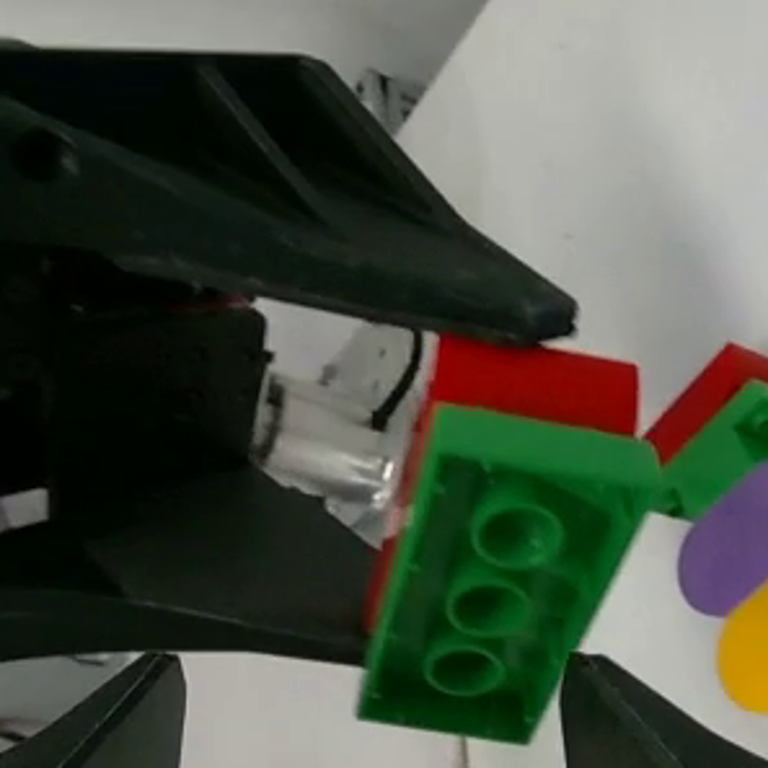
Question: The green lego at (531, 508) doesn't move. Which way, right or left, does the red lego at (738, 365) need to travel in the image to reach it?
Answer: left

Question: Suppose the fingers open to 2 cm. Is the green lego at (531, 508) narrow enough to slip between them? Reply YES or NO.
Answer: NO

Question: Is the red lego at (738, 365) positioned nearer to the camera than the green lego at (531, 508), or farther away from it? Answer with closer or farther.
Answer: farther

Question: Which way does the red lego at (738, 365) have to go in the picture to reach the green lego at (531, 508)? Up or down?
Answer: down

